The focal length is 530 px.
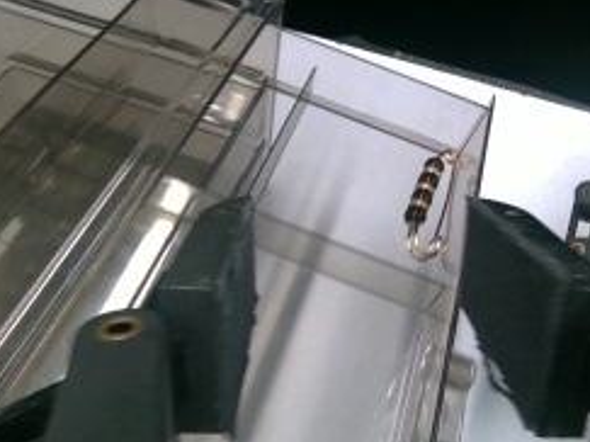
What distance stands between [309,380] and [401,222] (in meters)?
0.096

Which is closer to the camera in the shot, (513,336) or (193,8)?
(513,336)

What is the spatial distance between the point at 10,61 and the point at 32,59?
0.011 metres

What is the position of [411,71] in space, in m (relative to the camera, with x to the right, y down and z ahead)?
(0.074, -0.094, 0.333)

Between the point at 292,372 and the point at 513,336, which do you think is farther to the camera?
the point at 292,372

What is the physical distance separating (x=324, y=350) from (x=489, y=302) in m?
0.138

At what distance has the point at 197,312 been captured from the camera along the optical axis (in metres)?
0.075

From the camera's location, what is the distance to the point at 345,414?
0.683 ft

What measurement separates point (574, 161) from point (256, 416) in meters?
0.231

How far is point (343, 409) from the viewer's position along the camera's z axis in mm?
209

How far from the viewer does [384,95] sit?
21.2cm

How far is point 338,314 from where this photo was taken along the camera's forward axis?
0.769ft

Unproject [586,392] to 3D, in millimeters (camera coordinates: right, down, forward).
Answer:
(42, 25, 74)

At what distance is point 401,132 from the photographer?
0.716 feet

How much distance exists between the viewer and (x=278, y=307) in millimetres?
233

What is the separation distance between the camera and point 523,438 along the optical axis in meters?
0.208

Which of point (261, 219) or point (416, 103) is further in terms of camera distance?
point (261, 219)

